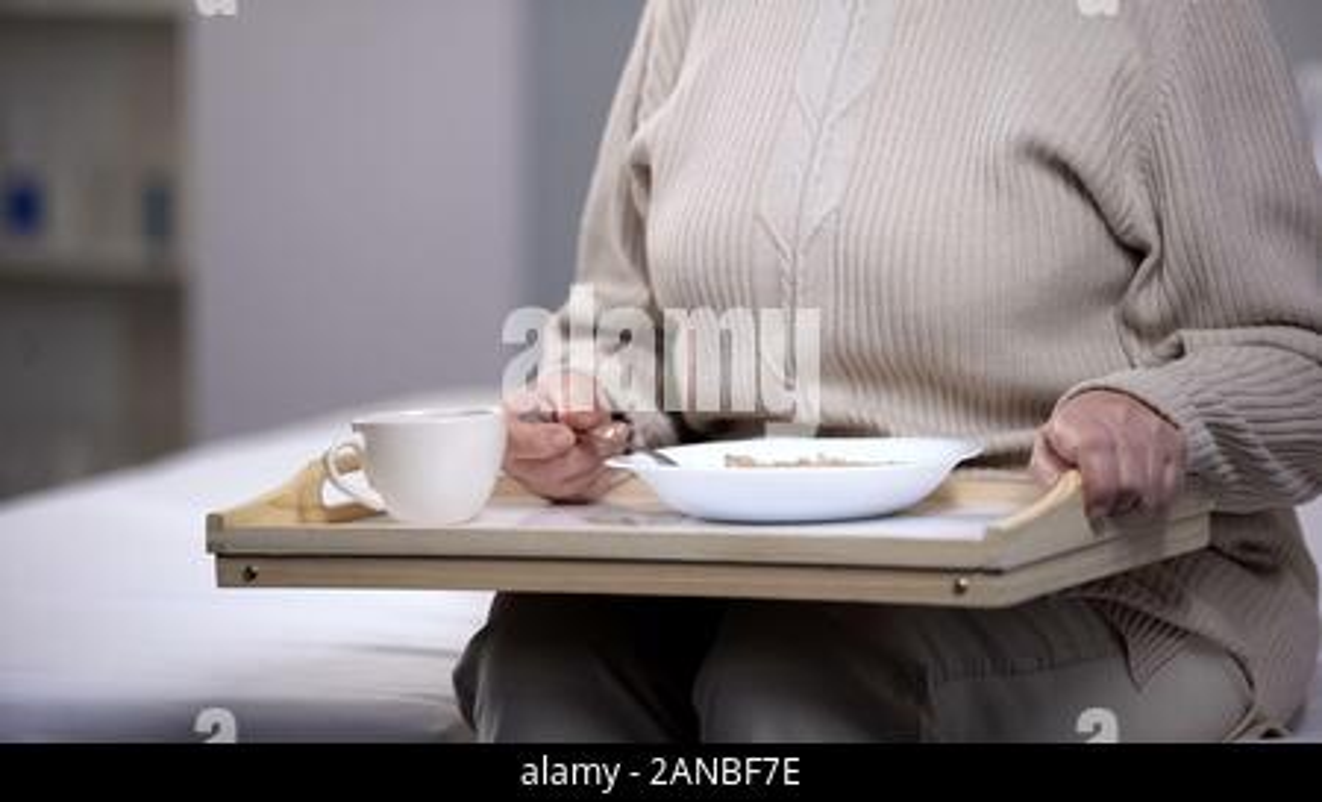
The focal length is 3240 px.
how long is the thing, the white bowl located at (x=800, y=486)
Report lengths in m.
Answer:
0.21 meters
Give the depth of the food in bowl located at (x=803, y=462) relative to the camera. Report lengths in m.
Answer:
1.92 meters
Please estimate the real-world length of the wooden tray located at (x=700, y=559), taking its longest visible dimension. Report lengths in m.
Answer:
0.55 meters
Tell me the distance from the camera to the wooden tray located at (x=700, y=559). Report lengths in m.
Answer:
1.79 meters
